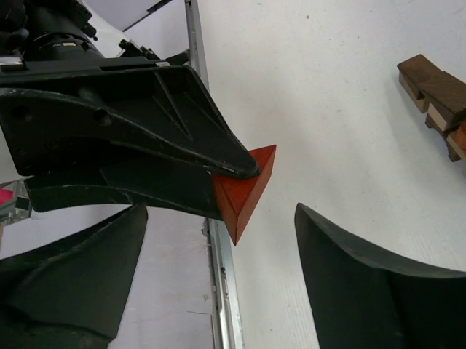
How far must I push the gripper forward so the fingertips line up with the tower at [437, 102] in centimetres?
16.1 cm
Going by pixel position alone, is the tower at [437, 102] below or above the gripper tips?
above
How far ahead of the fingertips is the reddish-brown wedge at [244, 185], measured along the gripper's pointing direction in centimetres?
1.0 cm
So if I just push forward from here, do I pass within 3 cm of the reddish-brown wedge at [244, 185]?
yes
